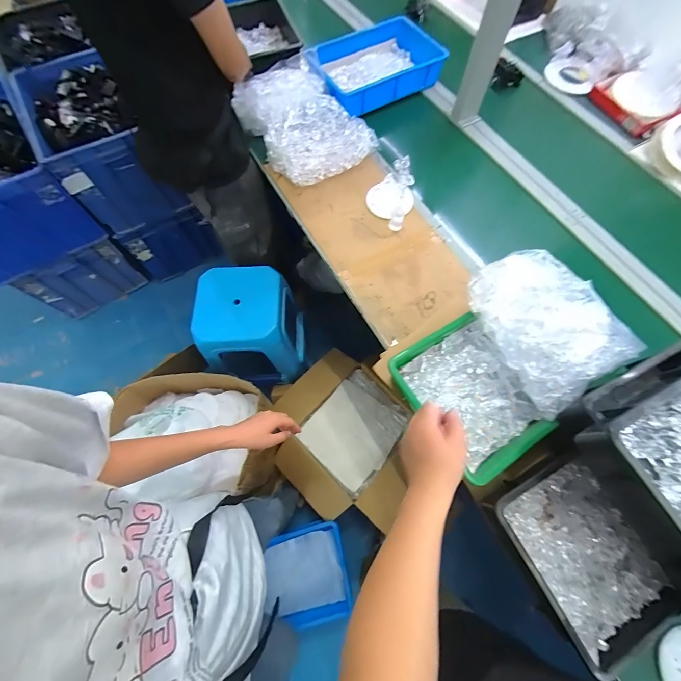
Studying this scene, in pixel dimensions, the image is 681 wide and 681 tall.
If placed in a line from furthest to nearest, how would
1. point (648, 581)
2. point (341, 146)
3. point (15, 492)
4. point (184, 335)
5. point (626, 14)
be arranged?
point (184, 335), point (626, 14), point (341, 146), point (648, 581), point (15, 492)

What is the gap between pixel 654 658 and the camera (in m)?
0.559

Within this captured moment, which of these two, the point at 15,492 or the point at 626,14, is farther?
the point at 626,14

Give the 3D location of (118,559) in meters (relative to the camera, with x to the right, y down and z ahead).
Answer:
(-0.178, 0.175, 0.253)

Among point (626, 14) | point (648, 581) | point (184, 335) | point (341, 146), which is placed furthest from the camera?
point (184, 335)

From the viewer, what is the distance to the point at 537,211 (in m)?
1.371

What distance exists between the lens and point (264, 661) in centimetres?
61.1

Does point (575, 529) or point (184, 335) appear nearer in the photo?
point (575, 529)

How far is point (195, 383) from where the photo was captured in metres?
1.167

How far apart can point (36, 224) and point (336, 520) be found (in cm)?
156.7

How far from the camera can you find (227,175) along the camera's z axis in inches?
36.68

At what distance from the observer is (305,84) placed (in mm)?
935

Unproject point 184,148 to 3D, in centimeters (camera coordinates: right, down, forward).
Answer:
(-43.3, -53.5, 87.9)

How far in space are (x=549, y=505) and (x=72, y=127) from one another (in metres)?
1.826

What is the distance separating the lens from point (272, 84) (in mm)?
952

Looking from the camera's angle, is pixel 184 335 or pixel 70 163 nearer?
pixel 70 163

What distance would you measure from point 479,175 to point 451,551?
1.613 m

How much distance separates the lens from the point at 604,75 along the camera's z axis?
1118 mm

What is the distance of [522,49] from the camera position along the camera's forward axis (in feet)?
3.691

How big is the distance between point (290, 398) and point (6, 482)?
1.049 meters

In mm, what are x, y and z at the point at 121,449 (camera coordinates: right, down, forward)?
(-294, 146, 424)

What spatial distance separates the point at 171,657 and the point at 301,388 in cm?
98.9

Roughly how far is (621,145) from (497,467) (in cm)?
119.7
